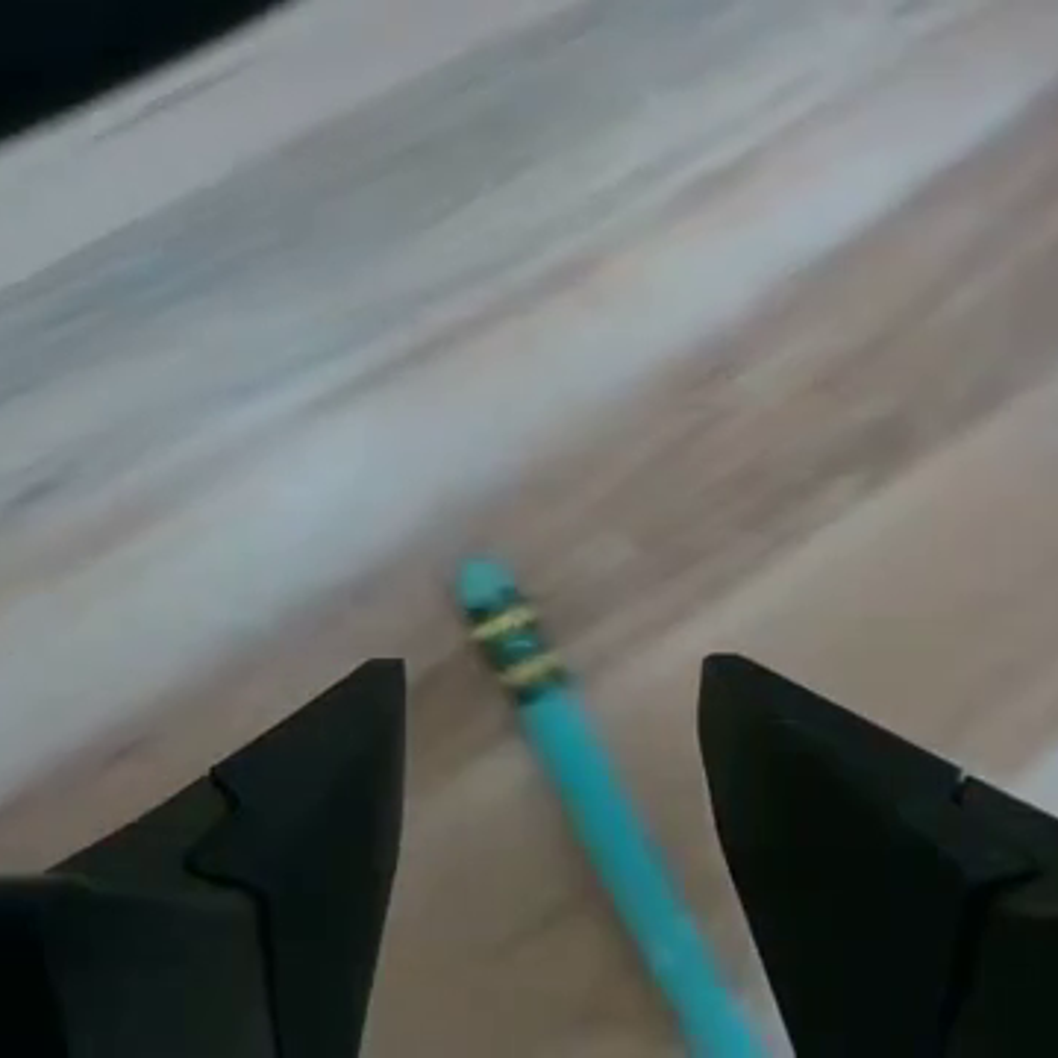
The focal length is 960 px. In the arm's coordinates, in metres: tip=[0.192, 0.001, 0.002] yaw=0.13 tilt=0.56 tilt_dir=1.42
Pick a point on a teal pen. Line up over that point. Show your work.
Teal pen: at (577, 792)
Going straight down, the gripper lands at: (529, 705)
Error right in the image ~ 0.007 m
Error up in the image ~ -0.012 m
Image right, in the arm's axes = (cos(yaw), sin(yaw)) = (cos(0.13), sin(0.13)) = (0.992, 0.130)
Image up, in the arm's axes = (-sin(yaw), cos(yaw)) = (-0.130, 0.992)
Move = error right * image right + error up * image up = 0.007 * (0.992, 0.130) + (-0.012) * (-0.130, 0.992) = (0.009, -0.011) m
New position = tip + move = (0.192, 0.001) + (0.009, -0.011) = (0.201, -0.010) m
Distance to move = sqrt(0.009**2 + (-0.011)**2) = 0.014 m
Lined up to begin with (within 0.02 m)? 0.014 < 0.02, so yes
